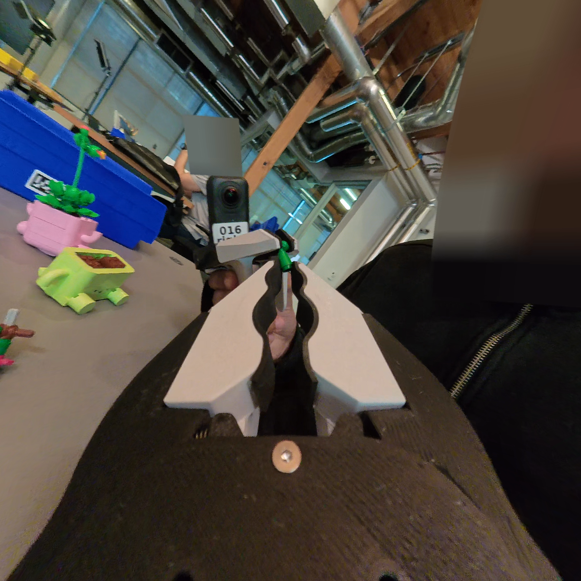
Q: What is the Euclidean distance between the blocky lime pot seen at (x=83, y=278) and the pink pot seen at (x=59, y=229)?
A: Straight line: 9.1 cm.
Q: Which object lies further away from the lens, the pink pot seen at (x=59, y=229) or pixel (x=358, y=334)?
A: The pink pot seen at (x=59, y=229), by depth.
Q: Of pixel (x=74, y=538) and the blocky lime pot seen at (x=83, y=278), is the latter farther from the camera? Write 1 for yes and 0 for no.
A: 1
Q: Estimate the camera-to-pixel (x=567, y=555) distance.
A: The depth is 12.7 cm.
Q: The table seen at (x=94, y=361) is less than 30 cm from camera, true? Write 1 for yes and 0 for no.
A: 1
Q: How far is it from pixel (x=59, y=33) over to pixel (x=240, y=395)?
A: They're about 759.3 cm apart.
